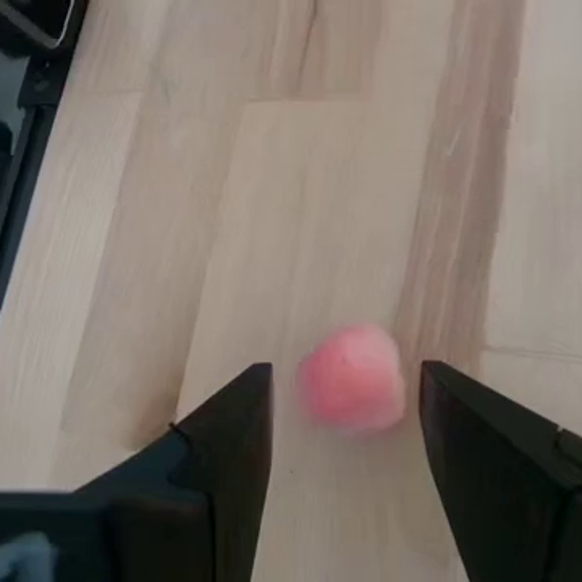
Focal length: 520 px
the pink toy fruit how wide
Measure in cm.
3.1

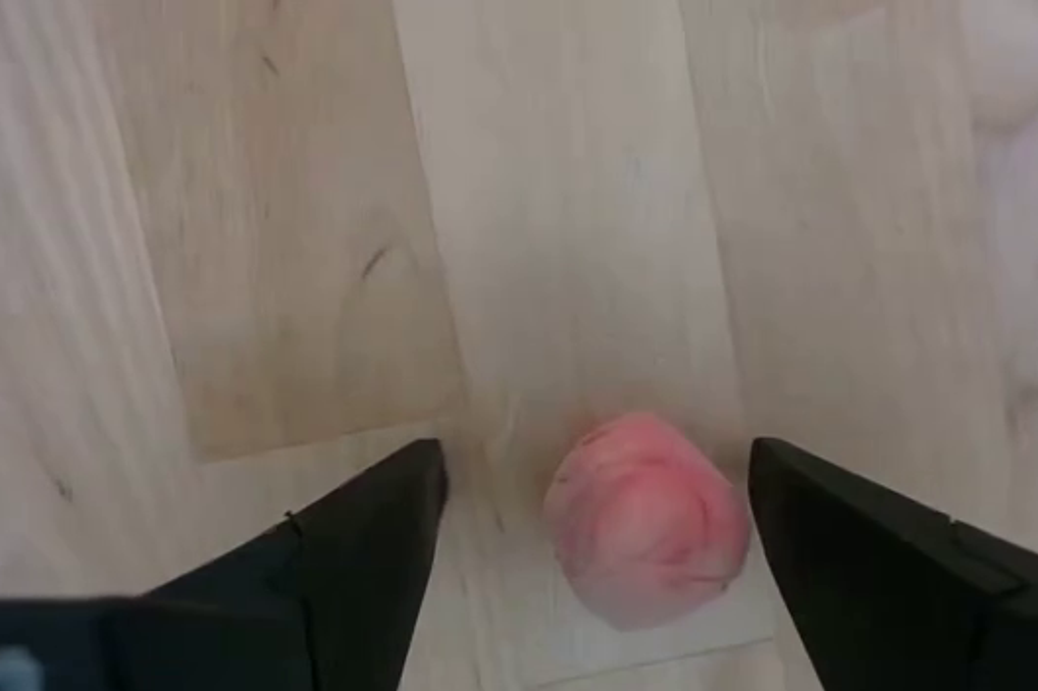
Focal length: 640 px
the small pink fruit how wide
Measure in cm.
3.0

